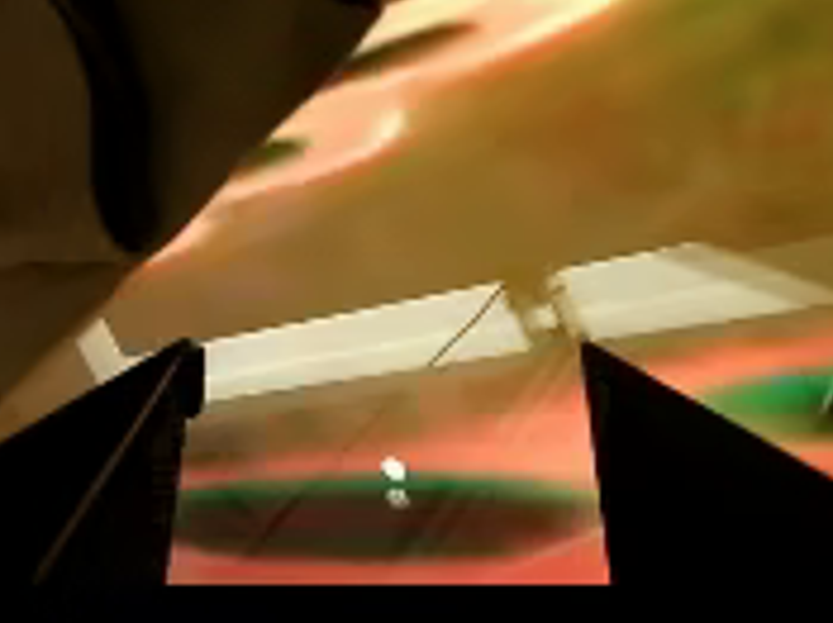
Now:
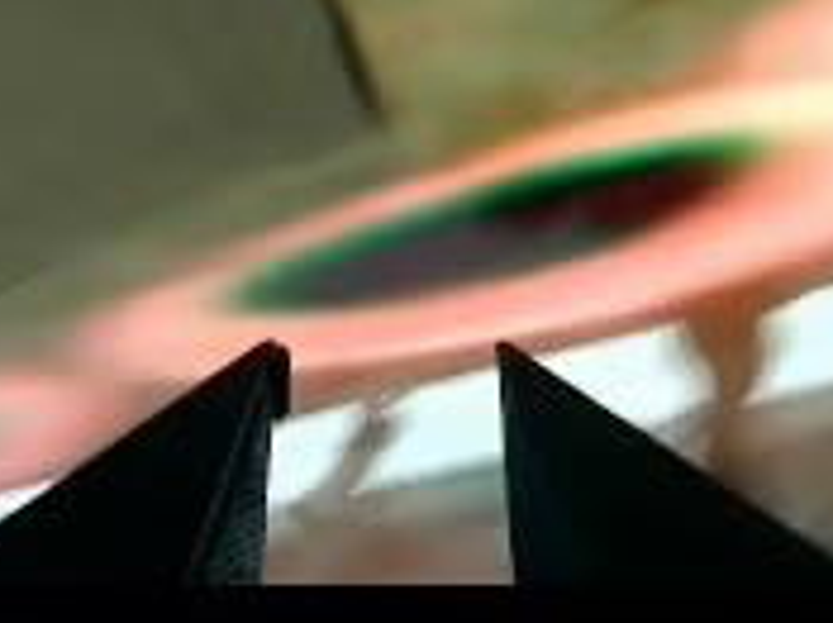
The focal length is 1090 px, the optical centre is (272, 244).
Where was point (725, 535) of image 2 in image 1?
on the gripper
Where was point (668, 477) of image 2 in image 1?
on the gripper
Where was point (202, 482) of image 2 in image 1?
on the gripper
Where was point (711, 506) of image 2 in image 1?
on the gripper
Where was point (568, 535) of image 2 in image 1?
on the gripper
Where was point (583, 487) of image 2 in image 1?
on the gripper
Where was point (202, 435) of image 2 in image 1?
on the gripper
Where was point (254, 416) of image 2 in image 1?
on the gripper
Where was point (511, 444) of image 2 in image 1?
on the gripper
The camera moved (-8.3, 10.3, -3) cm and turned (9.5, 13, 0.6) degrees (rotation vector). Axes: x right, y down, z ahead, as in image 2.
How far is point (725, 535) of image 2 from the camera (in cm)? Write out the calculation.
Same point in image 1: it moves with the camera, so can't triangulate
Depth by eye ≈ 10.7 cm
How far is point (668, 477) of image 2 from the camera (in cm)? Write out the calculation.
Same point in image 1: it moves with the camera, so can't triangulate
Depth by eye ≈ 11.9 cm
